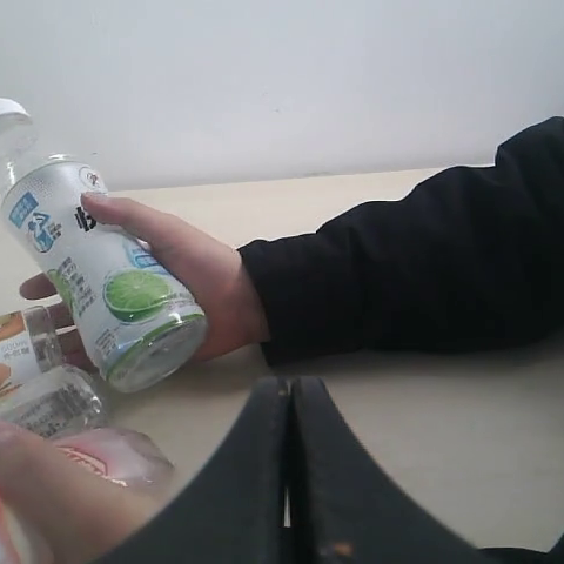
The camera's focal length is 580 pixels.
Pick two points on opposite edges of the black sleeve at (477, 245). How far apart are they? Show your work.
Physical span ≈ 12.3 cm
Opposite edges: (446, 170), (519, 344)
Span in the image = √((519 - 446)² + (344 - 170)²) = 189 px
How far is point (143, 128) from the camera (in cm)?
64.8
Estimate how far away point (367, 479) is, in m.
0.080
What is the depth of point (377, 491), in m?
0.077
